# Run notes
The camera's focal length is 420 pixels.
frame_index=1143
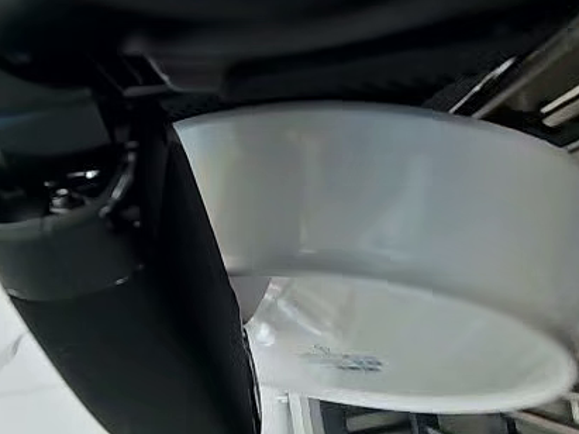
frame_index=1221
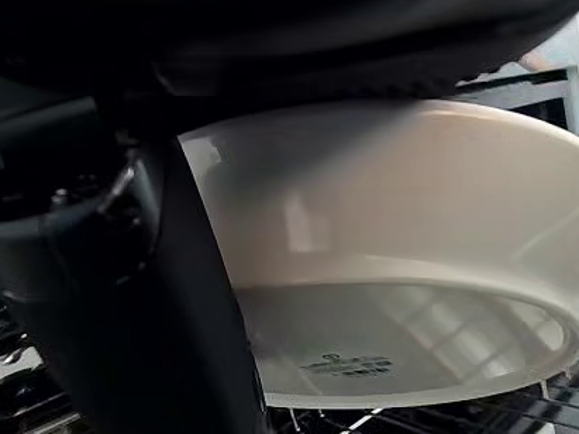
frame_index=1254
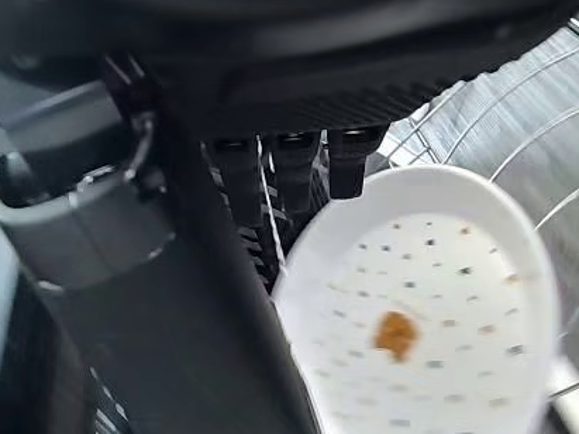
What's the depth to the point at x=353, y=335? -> 266 mm or so.
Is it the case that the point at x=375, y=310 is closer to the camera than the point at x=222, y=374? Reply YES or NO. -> NO
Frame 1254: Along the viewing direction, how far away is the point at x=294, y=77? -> It's about 55 mm away.
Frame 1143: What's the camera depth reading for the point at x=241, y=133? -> 90 mm.
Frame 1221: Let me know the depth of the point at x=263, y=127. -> The point at x=263, y=127 sits about 81 mm away.
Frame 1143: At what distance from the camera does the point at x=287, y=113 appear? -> Looks like 87 mm.
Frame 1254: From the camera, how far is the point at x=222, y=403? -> Looks like 66 mm.
